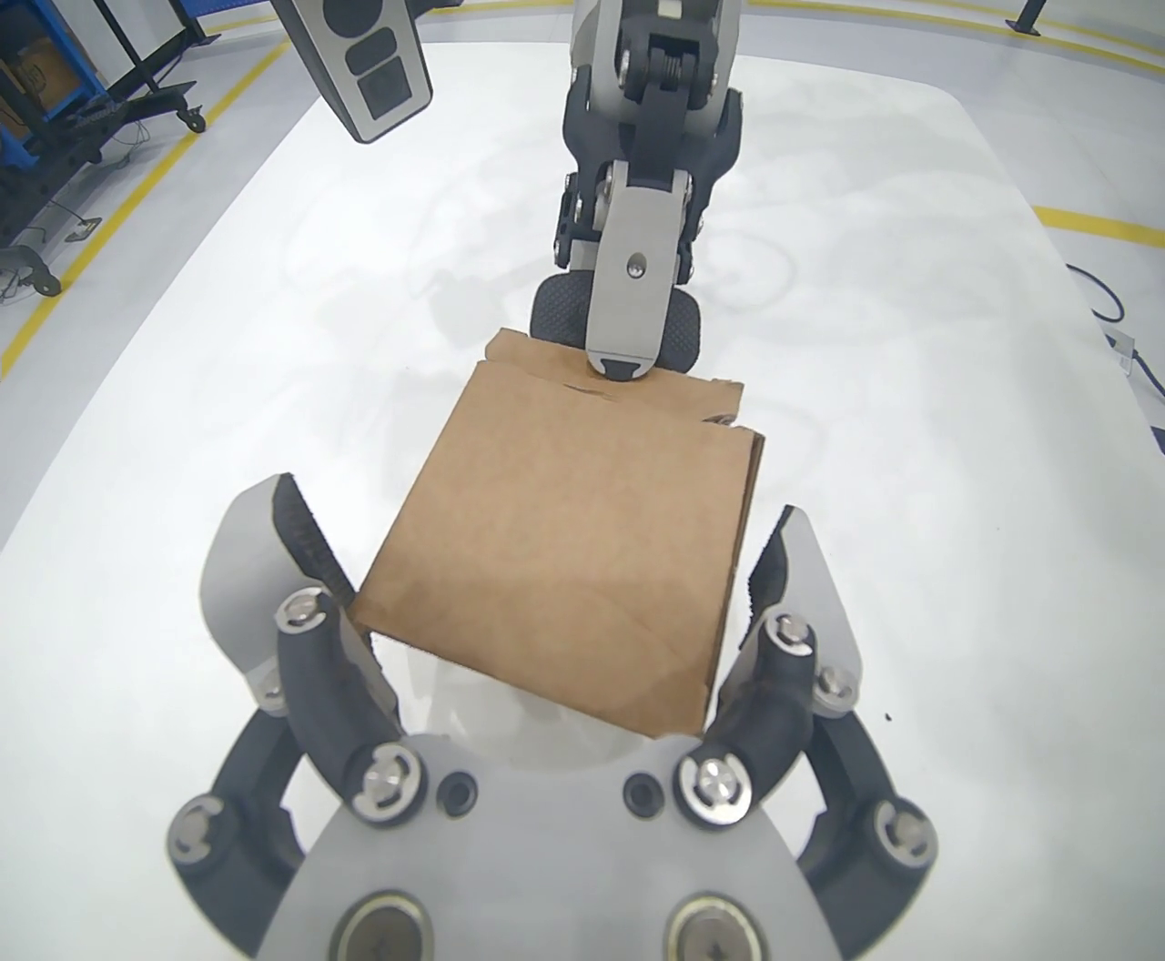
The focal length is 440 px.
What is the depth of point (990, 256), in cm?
26.6
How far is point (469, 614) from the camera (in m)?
0.10
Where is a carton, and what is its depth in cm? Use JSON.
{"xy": [563, 581], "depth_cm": 10.5}
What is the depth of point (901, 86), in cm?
37.2
